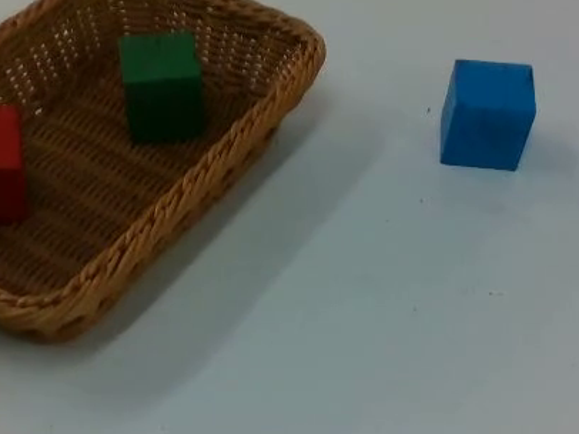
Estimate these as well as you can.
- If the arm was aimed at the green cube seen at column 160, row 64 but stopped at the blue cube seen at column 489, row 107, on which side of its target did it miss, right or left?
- right
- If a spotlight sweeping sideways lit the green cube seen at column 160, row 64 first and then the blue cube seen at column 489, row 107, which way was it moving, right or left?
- right
